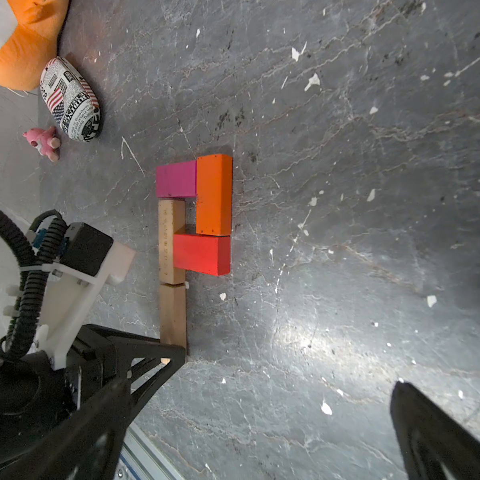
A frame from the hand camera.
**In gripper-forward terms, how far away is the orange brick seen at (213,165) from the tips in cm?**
15.3 cm

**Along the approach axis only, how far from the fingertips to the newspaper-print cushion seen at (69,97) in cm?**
32.7 cm

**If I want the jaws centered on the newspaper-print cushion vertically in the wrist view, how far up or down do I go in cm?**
Up 8.8 cm

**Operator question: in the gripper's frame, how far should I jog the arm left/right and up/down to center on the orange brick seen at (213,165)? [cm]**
Left 4.3 cm, then up 4.2 cm

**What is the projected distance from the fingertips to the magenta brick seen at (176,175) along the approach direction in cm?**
17.9 cm

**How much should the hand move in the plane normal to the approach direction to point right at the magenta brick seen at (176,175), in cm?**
Left 8.2 cm, then up 2.8 cm

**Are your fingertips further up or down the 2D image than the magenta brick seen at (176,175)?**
Down

